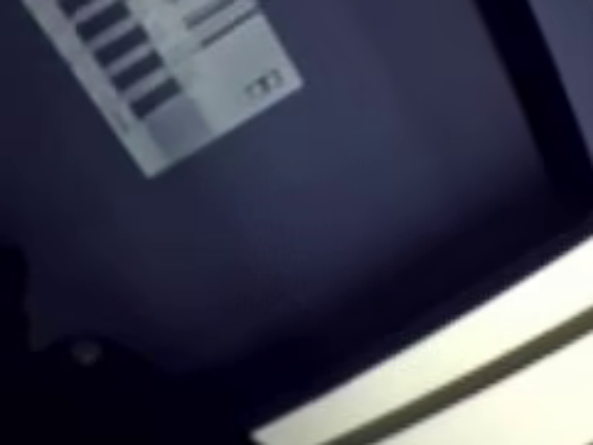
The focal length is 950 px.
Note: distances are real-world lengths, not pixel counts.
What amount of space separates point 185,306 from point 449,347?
70 millimetres

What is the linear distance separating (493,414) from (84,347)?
0.150 meters

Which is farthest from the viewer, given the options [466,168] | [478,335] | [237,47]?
[478,335]

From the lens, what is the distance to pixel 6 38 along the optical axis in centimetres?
16.4

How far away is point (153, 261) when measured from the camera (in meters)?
0.194

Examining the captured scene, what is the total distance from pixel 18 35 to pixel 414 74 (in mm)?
77

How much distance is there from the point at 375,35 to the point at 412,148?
0.026 m

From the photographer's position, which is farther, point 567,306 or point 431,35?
point 567,306

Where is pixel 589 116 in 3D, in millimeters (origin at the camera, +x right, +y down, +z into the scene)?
(56, -19, 173)

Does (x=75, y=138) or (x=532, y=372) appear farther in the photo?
(x=532, y=372)

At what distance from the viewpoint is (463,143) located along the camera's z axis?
19.5 cm

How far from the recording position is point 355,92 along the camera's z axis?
0.185 meters

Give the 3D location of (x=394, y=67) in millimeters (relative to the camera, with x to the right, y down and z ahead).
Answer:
(20, -30, 184)

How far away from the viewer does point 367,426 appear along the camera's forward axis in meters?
0.245

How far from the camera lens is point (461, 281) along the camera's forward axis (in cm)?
19.5

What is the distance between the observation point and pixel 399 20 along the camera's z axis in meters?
0.180

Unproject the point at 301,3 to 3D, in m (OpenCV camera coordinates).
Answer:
(0.001, -0.041, 0.174)

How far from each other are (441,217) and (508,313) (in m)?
0.042

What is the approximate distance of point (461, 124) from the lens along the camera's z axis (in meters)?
0.193

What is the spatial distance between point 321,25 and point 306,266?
0.053m

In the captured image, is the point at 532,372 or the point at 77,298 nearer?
the point at 77,298

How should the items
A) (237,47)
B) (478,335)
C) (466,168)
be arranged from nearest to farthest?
(237,47), (466,168), (478,335)

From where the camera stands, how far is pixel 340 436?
0.803ft
